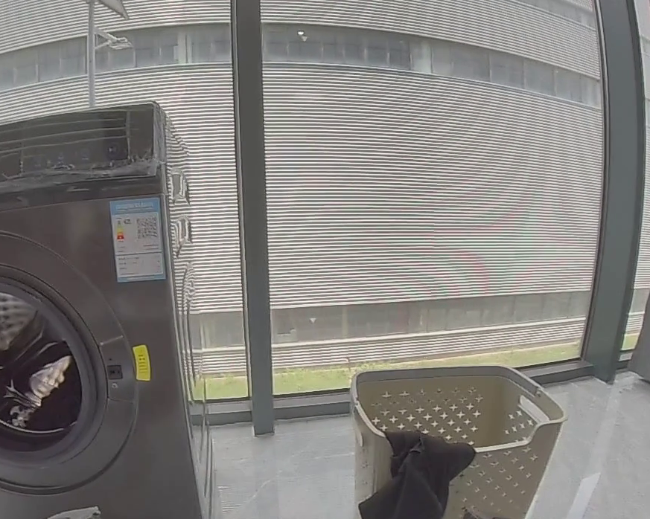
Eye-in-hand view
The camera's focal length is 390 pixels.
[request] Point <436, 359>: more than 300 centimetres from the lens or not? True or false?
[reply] false
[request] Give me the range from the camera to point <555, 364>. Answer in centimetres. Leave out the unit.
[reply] 155.1
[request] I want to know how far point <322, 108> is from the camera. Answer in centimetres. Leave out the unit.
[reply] 115.1
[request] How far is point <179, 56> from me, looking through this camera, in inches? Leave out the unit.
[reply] 41.1
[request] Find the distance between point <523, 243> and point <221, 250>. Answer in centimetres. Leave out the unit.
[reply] 109.6
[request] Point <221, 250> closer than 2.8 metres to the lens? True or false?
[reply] true
